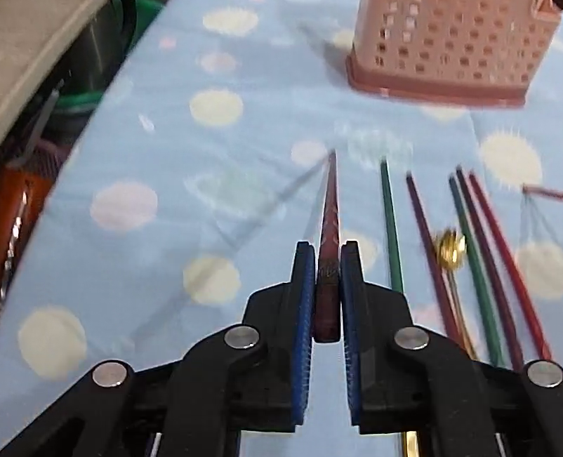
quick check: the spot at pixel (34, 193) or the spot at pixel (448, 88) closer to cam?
The spot at pixel (448, 88).

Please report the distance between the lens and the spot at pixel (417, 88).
36.2 cm.

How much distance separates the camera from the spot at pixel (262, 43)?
40.1 cm.

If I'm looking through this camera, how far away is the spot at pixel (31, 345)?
22.8 cm.

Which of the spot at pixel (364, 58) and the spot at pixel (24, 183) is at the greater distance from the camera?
The spot at pixel (24, 183).

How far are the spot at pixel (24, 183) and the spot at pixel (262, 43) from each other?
29.9 cm.

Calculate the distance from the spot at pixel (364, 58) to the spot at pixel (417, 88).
5.8 cm.

